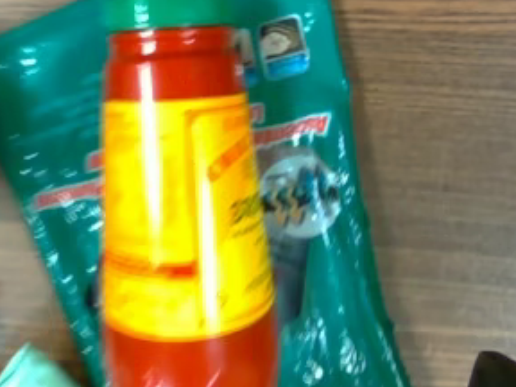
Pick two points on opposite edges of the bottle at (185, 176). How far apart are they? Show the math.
True size ≈ 4.7 cm
Endpoints: (104, 176), (257, 176)
Size in pixels = 257 − 104 = 153 px
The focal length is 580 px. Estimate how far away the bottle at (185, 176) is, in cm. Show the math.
Distance from the camera = focal length × true size ÷ size in pixels = 580 × 4.7 ÷ 153 = 17.8 cm
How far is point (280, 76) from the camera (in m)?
0.202
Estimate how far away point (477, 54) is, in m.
0.204
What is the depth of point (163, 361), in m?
0.177
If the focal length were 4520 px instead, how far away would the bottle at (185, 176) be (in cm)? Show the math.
Distance from the camera = focal length × true size ÷ size in pixels = 4520 × 4.7 ÷ 153 = 138.8 cm
